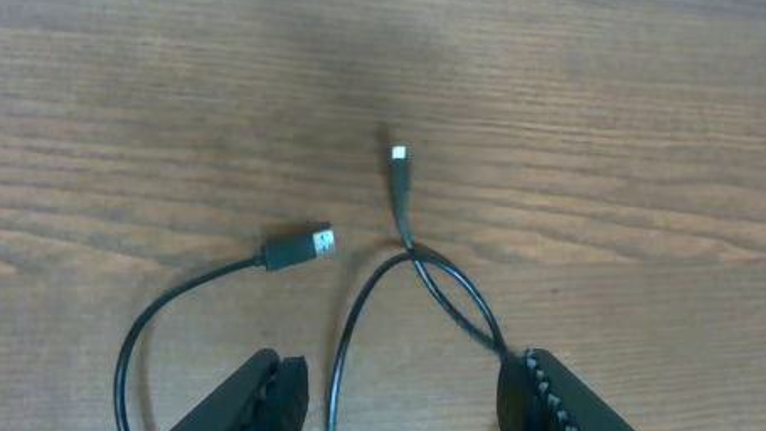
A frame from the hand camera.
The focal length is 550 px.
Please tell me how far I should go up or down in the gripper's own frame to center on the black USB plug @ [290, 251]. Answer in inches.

Move 3.5 inches down.

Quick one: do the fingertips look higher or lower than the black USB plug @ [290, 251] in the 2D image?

The fingertips are lower in the 2D image.

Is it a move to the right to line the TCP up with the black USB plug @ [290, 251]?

Nope.

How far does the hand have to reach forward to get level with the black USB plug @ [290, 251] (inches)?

About 7.1 inches, forward only.

